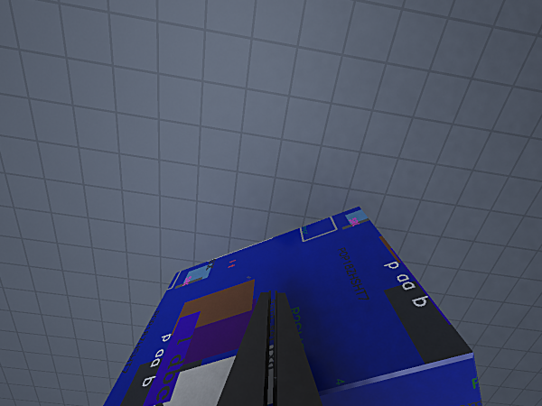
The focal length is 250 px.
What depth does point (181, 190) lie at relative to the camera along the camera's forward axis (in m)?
0.157

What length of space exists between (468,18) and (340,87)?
67 mm

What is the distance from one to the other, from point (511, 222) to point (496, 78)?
0.308 feet

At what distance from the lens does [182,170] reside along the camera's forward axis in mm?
151

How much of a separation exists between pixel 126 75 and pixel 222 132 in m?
0.057

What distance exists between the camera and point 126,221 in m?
0.166

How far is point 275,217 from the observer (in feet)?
0.537

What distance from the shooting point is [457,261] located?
176 millimetres

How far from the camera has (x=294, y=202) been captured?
15.9cm

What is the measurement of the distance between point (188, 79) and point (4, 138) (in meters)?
0.114

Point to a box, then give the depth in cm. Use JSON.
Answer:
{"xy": [338, 318], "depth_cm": 9.5}

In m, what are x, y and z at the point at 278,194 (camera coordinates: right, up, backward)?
(0.005, 0.005, -0.157)

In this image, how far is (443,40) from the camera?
12.4cm

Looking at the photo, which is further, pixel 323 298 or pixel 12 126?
pixel 12 126

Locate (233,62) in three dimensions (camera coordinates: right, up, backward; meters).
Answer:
(-0.019, 0.073, -0.129)

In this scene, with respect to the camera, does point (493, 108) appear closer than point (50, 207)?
Yes

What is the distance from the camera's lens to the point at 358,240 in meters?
0.130
